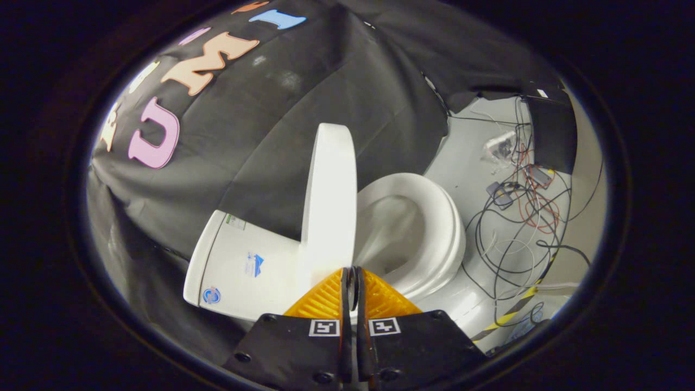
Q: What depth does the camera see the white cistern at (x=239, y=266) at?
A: 35.1 cm
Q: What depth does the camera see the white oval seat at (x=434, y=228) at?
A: 26.6 cm
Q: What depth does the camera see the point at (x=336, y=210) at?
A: 13.8 cm
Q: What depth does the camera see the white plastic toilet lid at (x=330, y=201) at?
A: 13.9 cm
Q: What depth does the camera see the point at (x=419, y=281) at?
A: 24.0 cm
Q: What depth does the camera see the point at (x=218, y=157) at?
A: 49.7 cm
